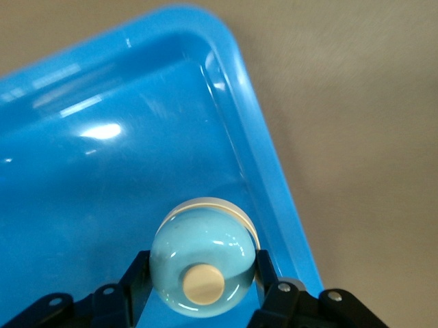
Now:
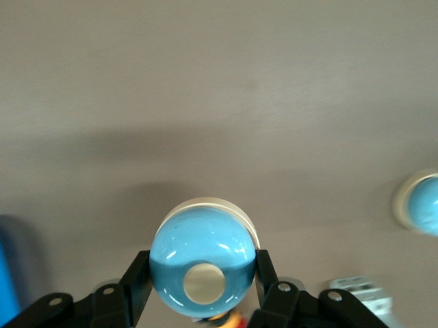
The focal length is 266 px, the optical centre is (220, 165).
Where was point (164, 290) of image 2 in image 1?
moved
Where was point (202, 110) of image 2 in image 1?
out of view
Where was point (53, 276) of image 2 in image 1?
[285, 112]
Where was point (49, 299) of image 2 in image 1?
on the gripper
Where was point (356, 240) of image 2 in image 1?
out of view
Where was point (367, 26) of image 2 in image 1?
out of view
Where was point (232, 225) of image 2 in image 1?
moved
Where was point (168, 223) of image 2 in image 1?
moved
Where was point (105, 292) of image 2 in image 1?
on the gripper
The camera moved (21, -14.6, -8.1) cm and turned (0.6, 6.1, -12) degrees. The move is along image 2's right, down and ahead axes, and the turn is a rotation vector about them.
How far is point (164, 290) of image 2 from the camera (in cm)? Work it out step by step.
Match in image 1: it moved, so can't triangulate
Depth ≈ 13.1 cm
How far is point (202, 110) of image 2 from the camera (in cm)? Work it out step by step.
Match in image 1: out of view, so can't triangulate
Depth ≈ 25.5 cm
